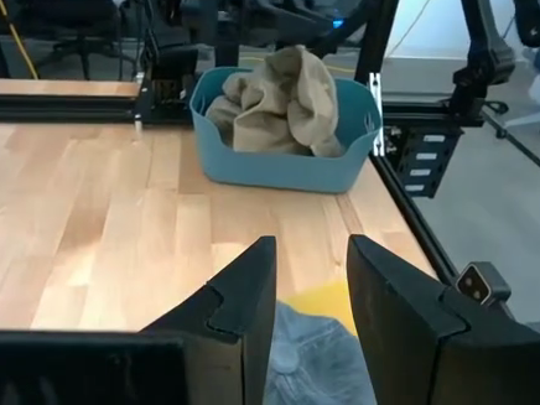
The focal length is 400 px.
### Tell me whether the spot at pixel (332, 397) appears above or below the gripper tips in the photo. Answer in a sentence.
In the photo, the spot at pixel (332, 397) is below the gripper tips.

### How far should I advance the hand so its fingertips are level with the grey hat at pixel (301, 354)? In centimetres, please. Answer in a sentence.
Ignoring sideways offset, the grey hat at pixel (301, 354) is ahead of the fingertips along the tool axis by 6.7 centimetres.

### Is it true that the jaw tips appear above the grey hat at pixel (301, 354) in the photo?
Yes.

